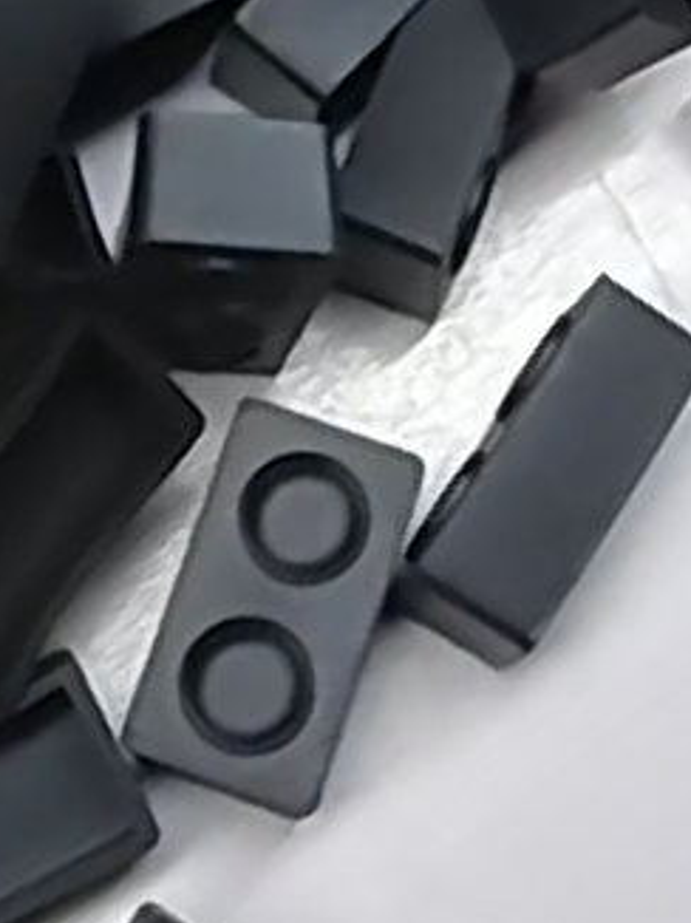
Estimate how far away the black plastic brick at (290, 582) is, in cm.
22.5
